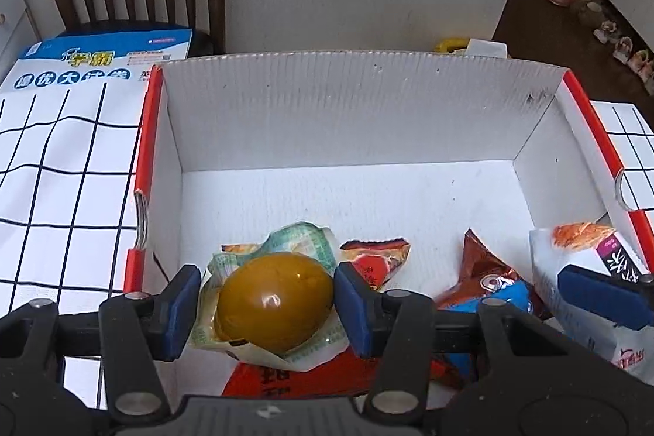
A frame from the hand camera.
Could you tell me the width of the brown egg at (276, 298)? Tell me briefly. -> The brown egg at (276, 298) is approximately 3.6 cm in width.
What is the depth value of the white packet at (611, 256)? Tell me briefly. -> From the viewpoint of this photo, the white packet at (611, 256) is 17.4 cm away.
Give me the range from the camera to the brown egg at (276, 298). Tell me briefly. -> The distance from the camera to the brown egg at (276, 298) is 13.1 cm.
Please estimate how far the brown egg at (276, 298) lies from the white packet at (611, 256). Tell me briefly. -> The brown egg at (276, 298) and the white packet at (611, 256) are 18.3 cm apart.
